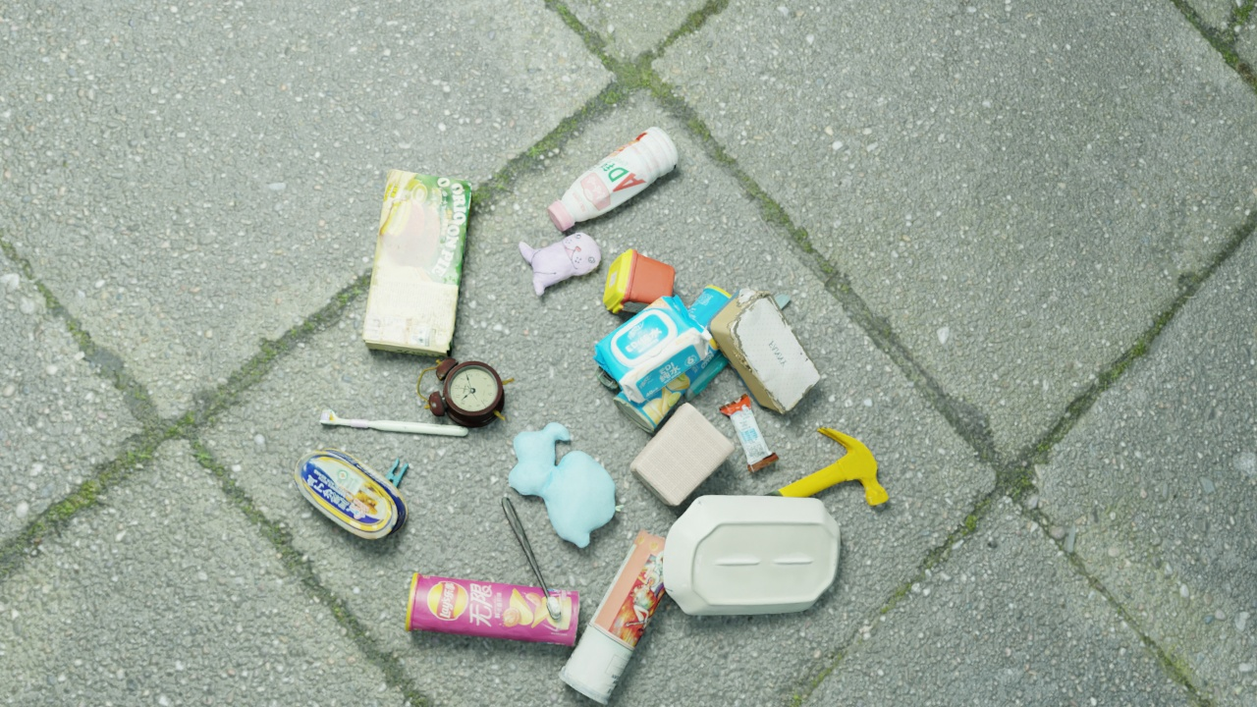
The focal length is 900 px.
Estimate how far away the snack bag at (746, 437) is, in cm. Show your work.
Opposite edges: (732, 401), (764, 467)
Physical size ≈ 10.1 cm
Size in pixels = sqrt((764 - 732)^2 + (467 - 401)^2) = 73 px
Depth = focal length * physical size / size in pixels = 900 * 10.1 / 73 = 124.5 cm
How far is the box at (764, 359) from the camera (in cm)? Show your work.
Opposite edges: (730, 299), (799, 402)
Physical size ≈ 16.8 cm
Size in pixels = sqrt((799 - 730)^2 + (402 - 299)^2) = 124 px
Depth = focal length * physical size / size in pixels = 900 * 16.8 / 124 = 121.9 cm
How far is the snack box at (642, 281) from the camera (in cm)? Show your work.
Opposite edges: (605, 281), (674, 281)
Physical size ≈ 9.4 cm
Size in pixels = 674 - 605 = 69 px
Depth = focal length * physical size / size in pixels = 900 * 9.4 / 69 = 122.6 cm
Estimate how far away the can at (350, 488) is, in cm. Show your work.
Opposite edges: (301, 459), (399, 527)
Physical size ≈ 15.1 cm
Size in pixels = sqrt((399 - 301)^2 + (527 - 459)^2) = 119 px
Depth = focal length * physical size / size in pixels = 900 * 15.1 / 119 = 114.2 cm
